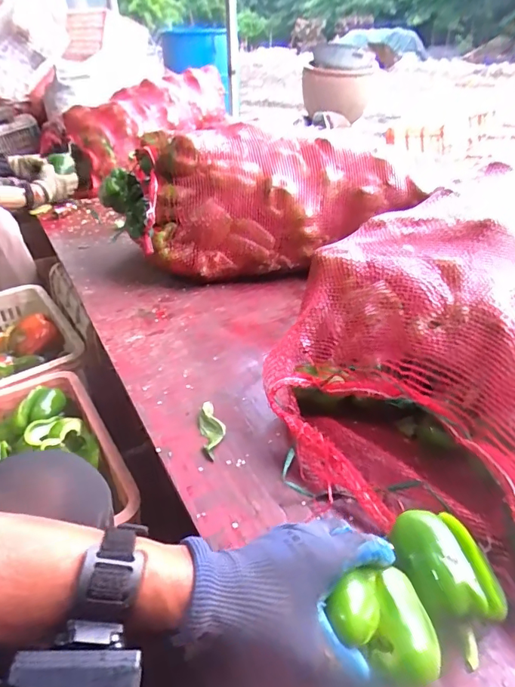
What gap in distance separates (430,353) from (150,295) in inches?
22.62

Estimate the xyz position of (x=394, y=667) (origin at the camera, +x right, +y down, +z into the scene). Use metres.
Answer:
(0.094, 0.223, 0.315)

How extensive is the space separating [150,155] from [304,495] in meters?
0.72

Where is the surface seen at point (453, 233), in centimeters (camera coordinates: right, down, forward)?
(25.6, -14.4, 59.9)

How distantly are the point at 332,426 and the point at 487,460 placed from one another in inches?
7.23

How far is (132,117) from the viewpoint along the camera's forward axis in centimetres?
143.6

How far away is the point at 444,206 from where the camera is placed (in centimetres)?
68.1

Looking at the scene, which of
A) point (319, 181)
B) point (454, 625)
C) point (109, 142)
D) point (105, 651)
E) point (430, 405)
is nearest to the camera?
point (105, 651)

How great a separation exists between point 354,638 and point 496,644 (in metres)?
0.17

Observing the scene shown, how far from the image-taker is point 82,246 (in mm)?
1108

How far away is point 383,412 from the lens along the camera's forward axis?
0.61 metres

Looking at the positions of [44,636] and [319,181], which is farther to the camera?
[319,181]

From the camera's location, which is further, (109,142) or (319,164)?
(109,142)

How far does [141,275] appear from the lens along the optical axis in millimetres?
911

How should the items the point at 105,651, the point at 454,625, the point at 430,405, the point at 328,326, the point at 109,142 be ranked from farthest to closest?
the point at 109,142
the point at 328,326
the point at 430,405
the point at 454,625
the point at 105,651

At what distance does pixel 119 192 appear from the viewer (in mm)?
939

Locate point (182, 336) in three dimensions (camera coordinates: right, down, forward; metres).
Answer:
(-0.128, -0.012, 0.781)

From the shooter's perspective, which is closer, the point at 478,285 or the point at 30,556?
the point at 30,556

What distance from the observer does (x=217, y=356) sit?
2.406ft

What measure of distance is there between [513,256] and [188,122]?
1.42 m

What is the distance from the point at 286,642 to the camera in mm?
288

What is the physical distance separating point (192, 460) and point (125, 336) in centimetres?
29.9

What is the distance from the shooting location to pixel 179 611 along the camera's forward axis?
0.28 m
